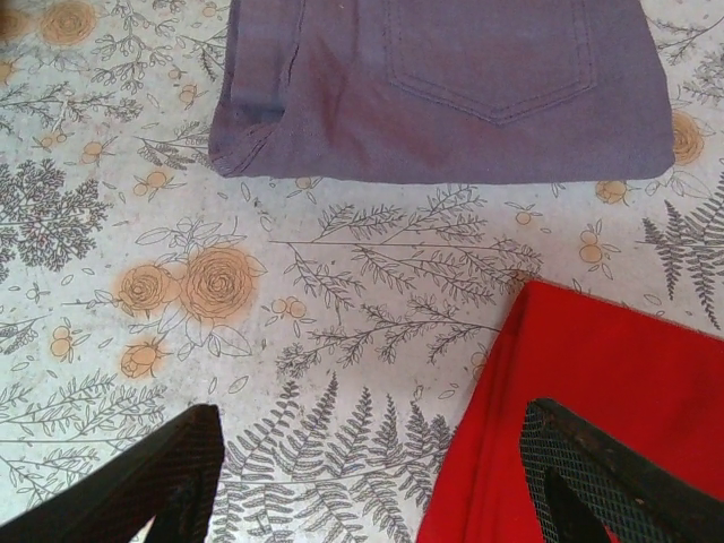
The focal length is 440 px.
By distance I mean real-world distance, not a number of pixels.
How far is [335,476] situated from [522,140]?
205 millimetres

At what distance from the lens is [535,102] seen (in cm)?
25.0

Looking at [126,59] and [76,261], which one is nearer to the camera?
[76,261]

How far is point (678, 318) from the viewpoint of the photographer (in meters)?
0.240

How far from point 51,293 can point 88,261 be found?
26 mm

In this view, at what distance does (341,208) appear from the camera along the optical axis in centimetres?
25.8

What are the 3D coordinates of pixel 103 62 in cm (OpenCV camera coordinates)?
(-17.2, -14.0, 28.7)

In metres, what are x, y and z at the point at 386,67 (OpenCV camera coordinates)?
(0.013, -0.123, 0.258)

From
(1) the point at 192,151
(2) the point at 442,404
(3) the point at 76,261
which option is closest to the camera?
(2) the point at 442,404

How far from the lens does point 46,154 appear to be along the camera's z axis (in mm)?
268

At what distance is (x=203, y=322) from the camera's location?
9.40 inches

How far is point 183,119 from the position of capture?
27.5cm

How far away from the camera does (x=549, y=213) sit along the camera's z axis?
257mm

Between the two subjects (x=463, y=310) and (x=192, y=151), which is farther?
(x=192, y=151)

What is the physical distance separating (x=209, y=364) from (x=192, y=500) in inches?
6.23

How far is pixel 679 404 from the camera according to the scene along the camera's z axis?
0.212m
